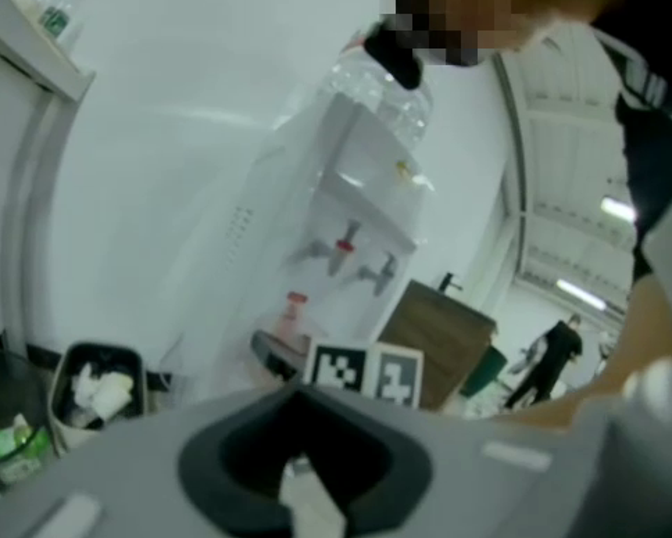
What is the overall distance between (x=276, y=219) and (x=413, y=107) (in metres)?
0.358

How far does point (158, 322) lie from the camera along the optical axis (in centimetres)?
43.9

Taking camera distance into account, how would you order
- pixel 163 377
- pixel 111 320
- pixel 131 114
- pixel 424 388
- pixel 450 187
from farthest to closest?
pixel 450 187 > pixel 424 388 > pixel 163 377 > pixel 111 320 > pixel 131 114

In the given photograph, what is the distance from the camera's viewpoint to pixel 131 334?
0.392 m

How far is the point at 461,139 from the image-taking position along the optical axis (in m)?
1.072

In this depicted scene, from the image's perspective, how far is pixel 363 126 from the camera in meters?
0.234

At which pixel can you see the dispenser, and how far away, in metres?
(336,226), 0.278 metres

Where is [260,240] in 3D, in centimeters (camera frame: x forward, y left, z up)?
(24.0, 9.0, 3.5)

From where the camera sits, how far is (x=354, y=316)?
38.2 centimetres

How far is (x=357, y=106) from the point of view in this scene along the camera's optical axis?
22.1cm

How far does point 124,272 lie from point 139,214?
0.498ft

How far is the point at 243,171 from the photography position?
460 mm

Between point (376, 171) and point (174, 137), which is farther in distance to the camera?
point (174, 137)

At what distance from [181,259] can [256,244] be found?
0.338 meters

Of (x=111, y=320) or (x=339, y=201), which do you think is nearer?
(x=339, y=201)

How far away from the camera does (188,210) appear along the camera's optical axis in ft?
1.334

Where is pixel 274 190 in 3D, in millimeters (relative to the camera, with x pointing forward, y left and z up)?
(255, 77, 103)

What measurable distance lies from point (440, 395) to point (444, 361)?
0.153 m
